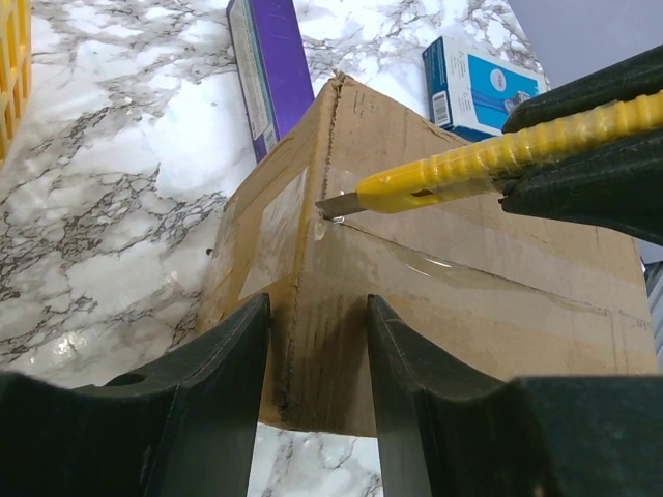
Camera-wise, the surface at (579, 321) or the surface at (334, 266), which is closer?
The surface at (334, 266)

From this vantage point, how far off is the surface at (440, 45)?
455 mm

How far is the surface at (440, 45) away from the surface at (334, 266)?
409 mm

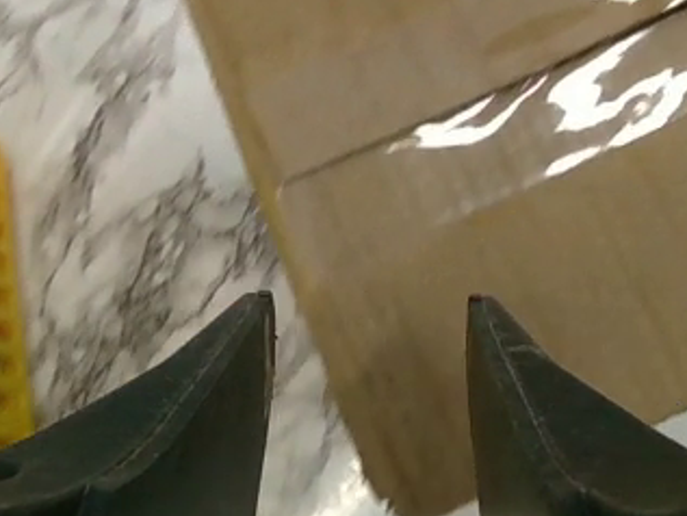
Camera-wise, the surface at (371, 467) or the surface at (61, 142), which is closer?
The surface at (371, 467)

From this vantage point, how far off is the surface at (317, 148)?
182 mm

How far is the surface at (573, 33) away from the surface at (566, 263)?
50 mm

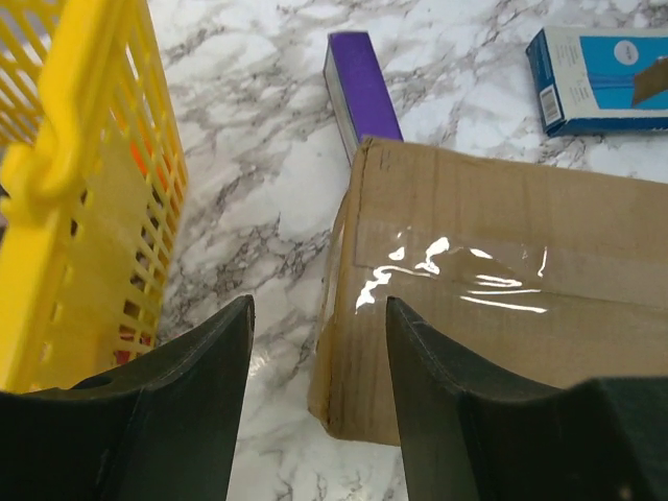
Camera-wise, the surface at (143, 168) or the surface at (248, 161), which is closer?
The surface at (143, 168)

From this vantage point, how far off is the surface at (624, 87)?
429 mm

How far is the surface at (609, 98) away from the surface at (248, 161)?
376 mm

